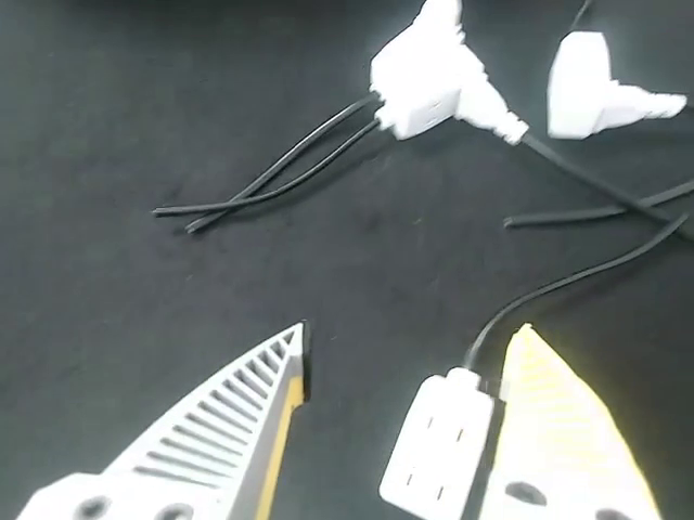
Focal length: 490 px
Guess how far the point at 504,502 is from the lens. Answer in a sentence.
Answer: The scene depth at the point at 504,502 is 72 millimetres.
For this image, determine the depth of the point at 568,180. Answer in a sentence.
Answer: From the lens, the point at 568,180 is about 251 millimetres away.
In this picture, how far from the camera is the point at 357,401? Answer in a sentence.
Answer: The z-distance from the camera to the point at 357,401 is 214 millimetres.
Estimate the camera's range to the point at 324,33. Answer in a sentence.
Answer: The depth of the point at 324,33 is 298 millimetres.
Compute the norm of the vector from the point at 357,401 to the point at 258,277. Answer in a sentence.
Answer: The vector from the point at 357,401 to the point at 258,277 has a length of 74 millimetres.
